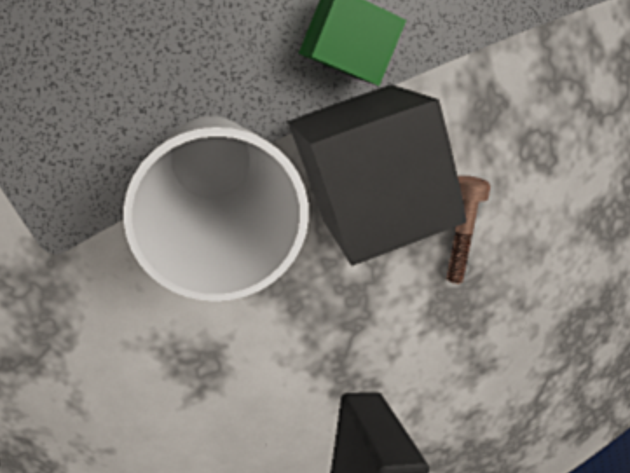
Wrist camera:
Operator: distance from camera to the block at (381, 170)?
a) 158 mm b) 235 mm
Robot: b
Operator: Tell me how far into the scene the bolt at (463, 234) sits, measured from the camera.
a) 314 mm b) 592 mm
Robot: a
Operator: Point (438, 44) is how far from the cube at (351, 35)?
a) 72 mm b) 33 mm
Robot: a
Operator: What is the distance between the block at (381, 170) and the cup at (215, 212), measured point to point?
a) 137 mm b) 59 mm c) 90 mm
Robot: c
Operator: Work out which of point (573, 35) and the cube at (351, 35) is closer to the camera.
a) point (573, 35) b) the cube at (351, 35)
Robot: b
Operator: Checking: how far is the cup at (215, 212) from my camera right now?
a) 129 mm b) 560 mm c) 268 mm d) 62 mm
Robot: c
Operator: Find the depth of point (20, 212).
a) 266 mm b) 554 mm
Robot: a
Operator: Which of point (145, 253) and point (215, 472) is the camera farther from?
a) point (215, 472) b) point (145, 253)
Robot: a
